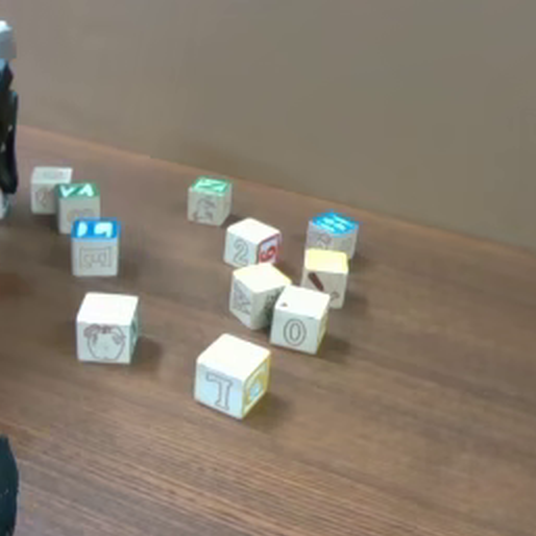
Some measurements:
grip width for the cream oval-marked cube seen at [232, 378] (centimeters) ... 4.0
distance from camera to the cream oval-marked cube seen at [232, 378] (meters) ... 0.356
